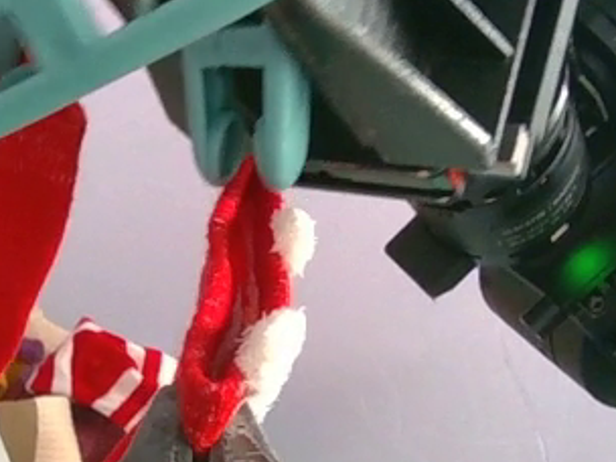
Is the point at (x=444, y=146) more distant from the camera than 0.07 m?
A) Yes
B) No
A)
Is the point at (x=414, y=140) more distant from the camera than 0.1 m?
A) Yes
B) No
A)
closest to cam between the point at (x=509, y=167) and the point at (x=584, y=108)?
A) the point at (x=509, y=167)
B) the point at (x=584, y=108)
A)
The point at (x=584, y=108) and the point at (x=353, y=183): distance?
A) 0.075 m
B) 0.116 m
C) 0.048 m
B)
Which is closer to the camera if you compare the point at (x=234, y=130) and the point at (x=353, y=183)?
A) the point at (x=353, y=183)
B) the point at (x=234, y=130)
B)
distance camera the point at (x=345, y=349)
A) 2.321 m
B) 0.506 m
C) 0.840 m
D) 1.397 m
C)
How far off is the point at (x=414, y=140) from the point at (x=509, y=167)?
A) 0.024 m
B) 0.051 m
A)
